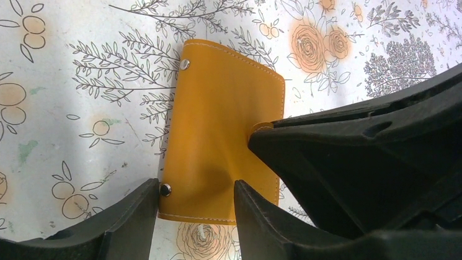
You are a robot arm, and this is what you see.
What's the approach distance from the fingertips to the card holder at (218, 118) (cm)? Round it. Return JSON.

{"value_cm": 4}

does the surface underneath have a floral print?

Yes, flowers and leaves.

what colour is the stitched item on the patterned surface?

It's a tan, orange-brown colour.

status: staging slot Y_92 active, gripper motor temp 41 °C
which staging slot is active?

Slot Y_92.

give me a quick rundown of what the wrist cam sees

A small flat leather-looking item with stitched edges lies on a white surface printed with flowers and leafy sprigs. Black gripper parts come in from the right and the bottom edge, close to the item.

